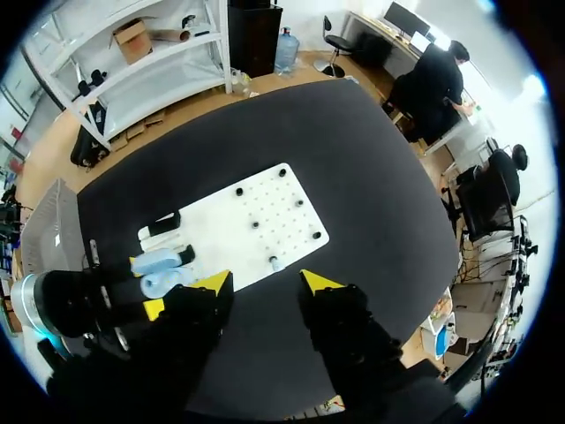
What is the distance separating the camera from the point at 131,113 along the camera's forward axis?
102.4cm

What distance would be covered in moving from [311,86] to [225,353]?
61.8 cm

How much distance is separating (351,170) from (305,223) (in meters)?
0.15

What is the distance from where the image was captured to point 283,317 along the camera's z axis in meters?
0.26

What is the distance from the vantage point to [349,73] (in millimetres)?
1557

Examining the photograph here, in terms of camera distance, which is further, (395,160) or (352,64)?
(352,64)

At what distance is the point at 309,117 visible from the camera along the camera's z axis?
376 mm

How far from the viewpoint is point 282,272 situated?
281mm

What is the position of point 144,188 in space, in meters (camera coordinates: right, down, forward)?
(-0.242, -0.033, 0.296)

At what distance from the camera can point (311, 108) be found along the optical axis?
38.6cm

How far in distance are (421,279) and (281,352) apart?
0.34 metres

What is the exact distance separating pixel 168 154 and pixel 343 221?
35.8cm

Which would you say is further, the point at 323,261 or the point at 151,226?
the point at 323,261

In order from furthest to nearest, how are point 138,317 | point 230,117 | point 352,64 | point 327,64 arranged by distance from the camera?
point 352,64 → point 327,64 → point 230,117 → point 138,317

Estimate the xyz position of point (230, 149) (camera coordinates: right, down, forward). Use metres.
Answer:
(-0.076, -0.105, 0.334)

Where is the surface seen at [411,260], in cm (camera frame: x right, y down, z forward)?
(30.4, 11.8, 30.9)

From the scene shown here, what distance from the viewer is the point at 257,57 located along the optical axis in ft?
3.85

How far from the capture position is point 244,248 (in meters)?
0.28

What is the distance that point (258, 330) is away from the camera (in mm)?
250

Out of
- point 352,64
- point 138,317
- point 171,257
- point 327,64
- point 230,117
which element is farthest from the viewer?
point 352,64

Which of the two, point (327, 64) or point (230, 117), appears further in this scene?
point (327, 64)

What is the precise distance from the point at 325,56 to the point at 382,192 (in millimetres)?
2225

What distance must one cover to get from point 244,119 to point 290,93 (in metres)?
0.15
